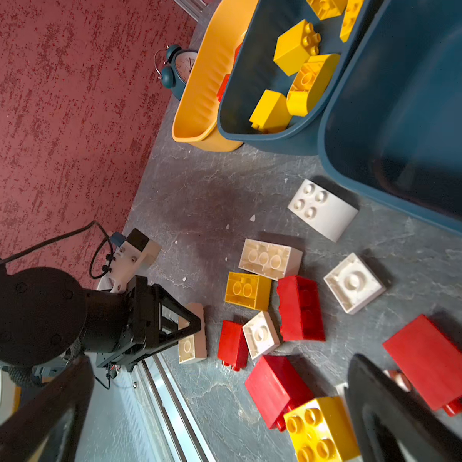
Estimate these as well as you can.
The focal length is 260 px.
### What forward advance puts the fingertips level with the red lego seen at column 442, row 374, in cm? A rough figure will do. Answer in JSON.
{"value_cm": 3}

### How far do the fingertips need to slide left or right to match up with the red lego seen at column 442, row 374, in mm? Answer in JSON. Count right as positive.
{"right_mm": 127}

